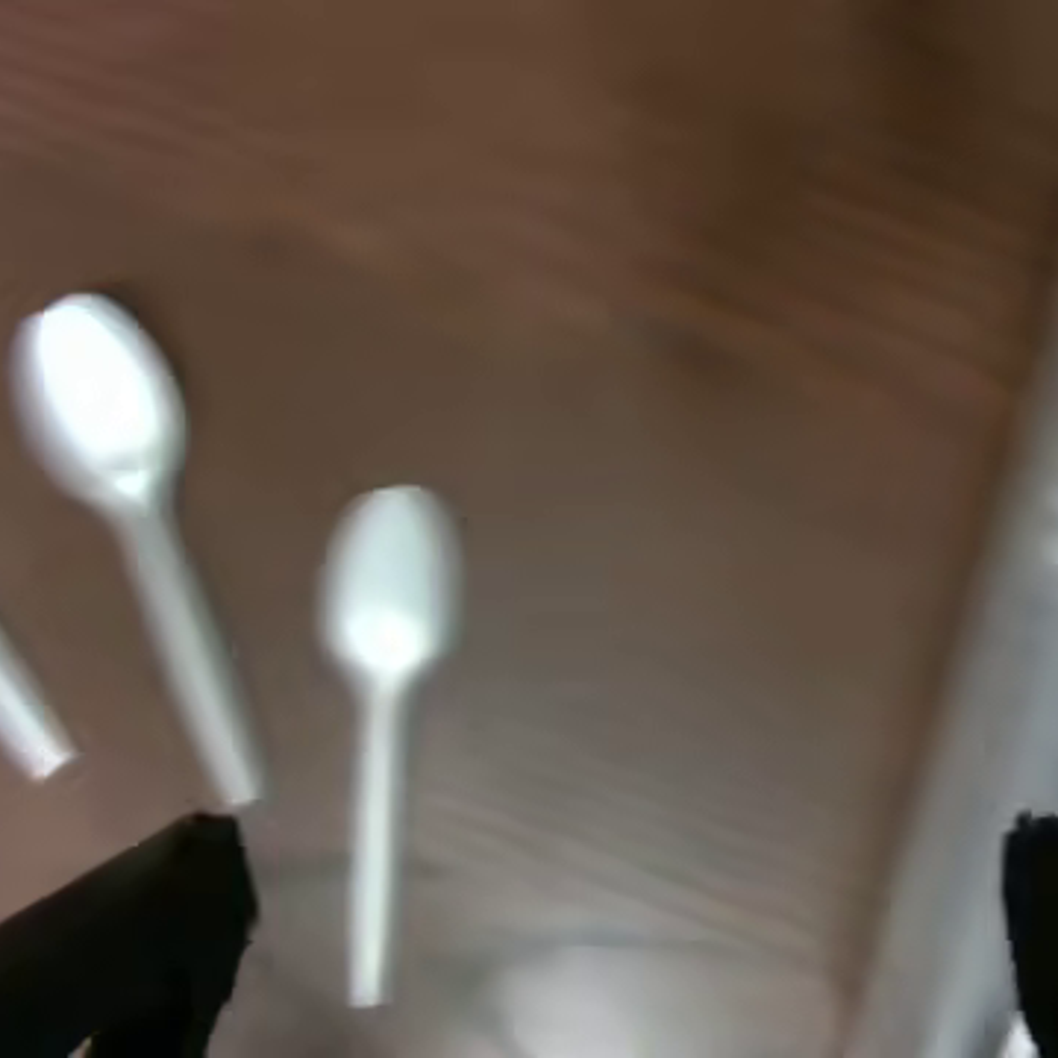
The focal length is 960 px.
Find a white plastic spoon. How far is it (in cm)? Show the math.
Pixel: (389, 592)
Opposite edges: (389, 489), (389, 980)
Size in pixels = 980 - 489 = 491 px
Real size: about 16.2 cm
Distance = focal length * real size / size in pixels = 960 * 16.2 / 491 = 31.7 cm
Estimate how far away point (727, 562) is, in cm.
30.8
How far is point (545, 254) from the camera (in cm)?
30.6
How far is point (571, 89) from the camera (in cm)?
30.5
